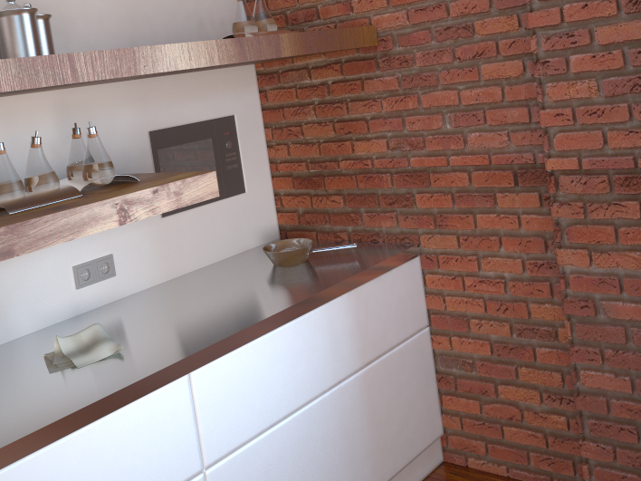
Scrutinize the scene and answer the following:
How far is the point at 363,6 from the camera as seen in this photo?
295cm

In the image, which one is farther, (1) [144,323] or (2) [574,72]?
(1) [144,323]

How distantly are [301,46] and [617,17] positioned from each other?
0.99 metres

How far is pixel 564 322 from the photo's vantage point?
9.19ft

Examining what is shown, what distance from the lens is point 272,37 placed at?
2498mm

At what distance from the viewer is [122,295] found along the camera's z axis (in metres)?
2.91

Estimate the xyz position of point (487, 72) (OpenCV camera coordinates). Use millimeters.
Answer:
(577, -578, 2703)

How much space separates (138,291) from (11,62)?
4.22 feet

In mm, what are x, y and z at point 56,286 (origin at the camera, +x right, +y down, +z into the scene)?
(-881, 151, 2700)

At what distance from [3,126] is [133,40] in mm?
615

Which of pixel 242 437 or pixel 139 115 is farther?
pixel 139 115

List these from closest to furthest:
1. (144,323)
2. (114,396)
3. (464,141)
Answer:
(114,396) → (144,323) → (464,141)

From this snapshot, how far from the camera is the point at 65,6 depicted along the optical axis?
2.65m

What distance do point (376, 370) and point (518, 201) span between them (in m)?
0.77

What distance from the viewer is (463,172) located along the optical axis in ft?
9.44

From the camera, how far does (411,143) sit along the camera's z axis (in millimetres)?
2980

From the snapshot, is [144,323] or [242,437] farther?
[144,323]

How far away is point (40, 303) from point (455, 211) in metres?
1.48

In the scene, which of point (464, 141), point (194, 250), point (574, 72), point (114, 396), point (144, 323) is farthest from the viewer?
point (194, 250)

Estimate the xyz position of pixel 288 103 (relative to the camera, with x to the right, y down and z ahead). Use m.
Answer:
(-0.14, -0.58, 3.33)

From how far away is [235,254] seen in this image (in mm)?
3333

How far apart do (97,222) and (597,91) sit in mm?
1490

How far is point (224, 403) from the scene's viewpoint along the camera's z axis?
7.66ft
